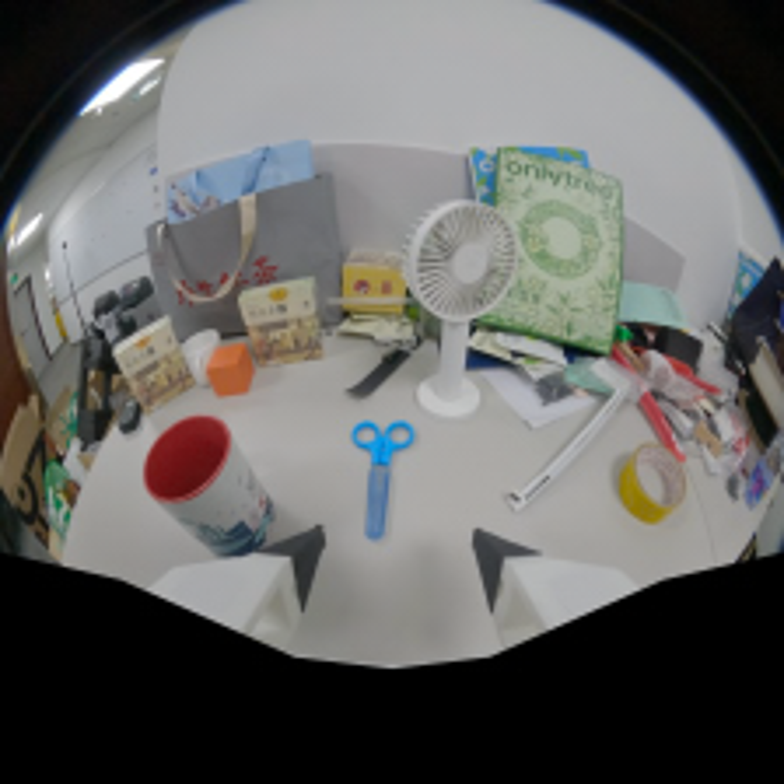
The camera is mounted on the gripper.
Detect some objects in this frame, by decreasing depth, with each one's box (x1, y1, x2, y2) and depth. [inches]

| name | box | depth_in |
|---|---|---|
| yellow box | [343, 252, 406, 315] | 16.5 |
| white mug | [182, 329, 220, 385] | 15.0 |
| small beige box | [238, 276, 322, 368] | 14.4 |
| gray paper bag | [147, 175, 343, 340] | 13.2 |
| orange cube | [206, 343, 256, 396] | 13.2 |
| green onlytree package | [476, 147, 623, 354] | 12.6 |
| small beige box | [112, 315, 196, 413] | 12.5 |
| blue scissors | [354, 420, 413, 539] | 11.3 |
| white desk fan | [402, 200, 518, 416] | 8.8 |
| white mug | [144, 416, 273, 556] | 8.5 |

